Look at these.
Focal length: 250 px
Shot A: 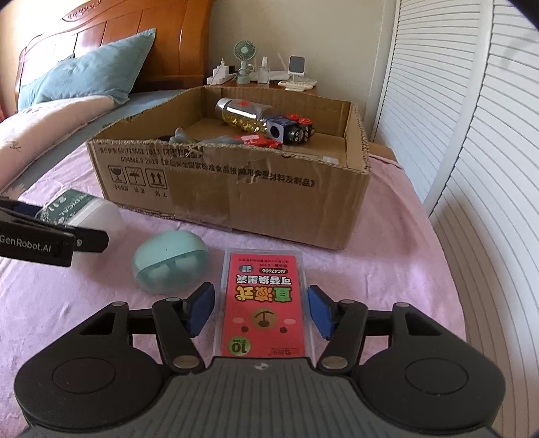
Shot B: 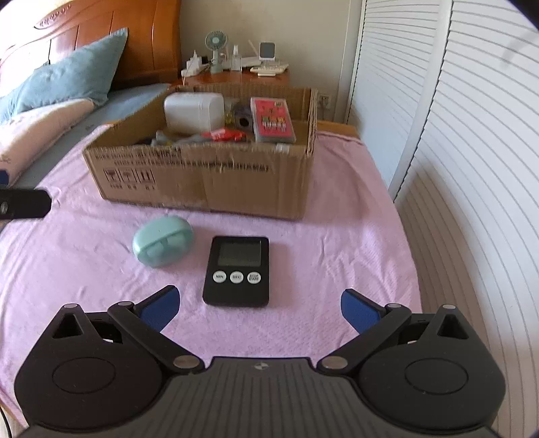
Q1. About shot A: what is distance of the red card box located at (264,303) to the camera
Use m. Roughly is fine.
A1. ~0.13 metres.

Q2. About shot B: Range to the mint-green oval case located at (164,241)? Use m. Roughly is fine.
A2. ~0.21 metres.

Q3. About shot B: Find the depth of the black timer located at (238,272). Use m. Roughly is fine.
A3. ~0.20 metres.

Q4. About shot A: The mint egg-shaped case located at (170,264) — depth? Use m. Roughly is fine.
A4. ~0.16 metres.

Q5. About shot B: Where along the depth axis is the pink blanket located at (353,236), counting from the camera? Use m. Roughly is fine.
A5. ~0.24 metres.

